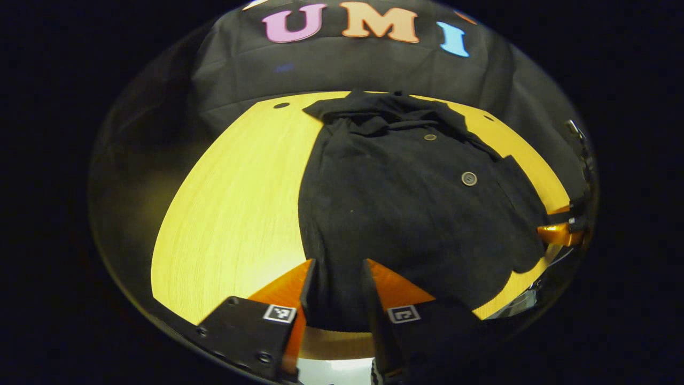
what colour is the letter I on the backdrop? light blue
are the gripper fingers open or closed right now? open
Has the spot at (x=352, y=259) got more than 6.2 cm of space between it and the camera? yes
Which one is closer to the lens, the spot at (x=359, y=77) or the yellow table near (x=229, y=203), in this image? the yellow table near (x=229, y=203)
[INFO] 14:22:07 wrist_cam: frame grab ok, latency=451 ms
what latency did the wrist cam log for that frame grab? The logged latency was 451 ms.
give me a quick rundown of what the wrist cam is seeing A black garment with a couple of round buttons is laid out on a yellowish wood-grain table. Two orange gripper fingers with small square markers on their mounts reach in from the bottom edge. Behind the table is a dark cloth backdrop with the colourful letters U, M and I on it.
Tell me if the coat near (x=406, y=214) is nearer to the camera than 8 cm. no
